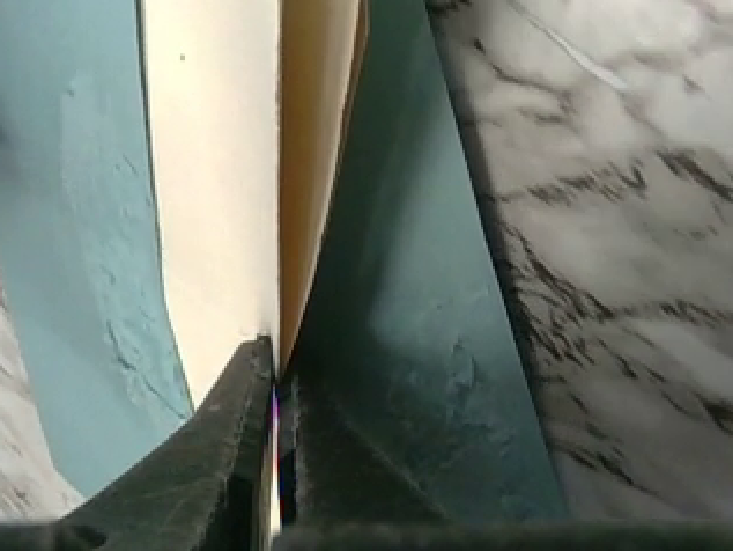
Depth of the spot at (x=447, y=149) from the viewer? Tell me briefly.
It's roughly 10.7cm from the lens.
Depth of the spot at (x=1, y=464) from the viewer? Tell me briefly.
Looks like 34.4cm.
Report the point-to-point distance between the spot at (x=447, y=149) and the spot at (x=75, y=545). Tell me briefly.
7.6cm or so.
distance from camera to the spot at (x=75, y=545)? Tell me briefly.
Its depth is about 3.9cm.
Which one is closer up, the spot at (x=435, y=485) or the spot at (x=352, y=457)? Tell me briefly.
The spot at (x=352, y=457) is nearer the lens.
Find the depth of the spot at (x=630, y=255). Tell me briefly.
Roughly 9.7cm from the viewpoint.
Distance, the spot at (x=352, y=457) to the spot at (x=1, y=464)? Tell me briefly.
It comes to 28.9cm.
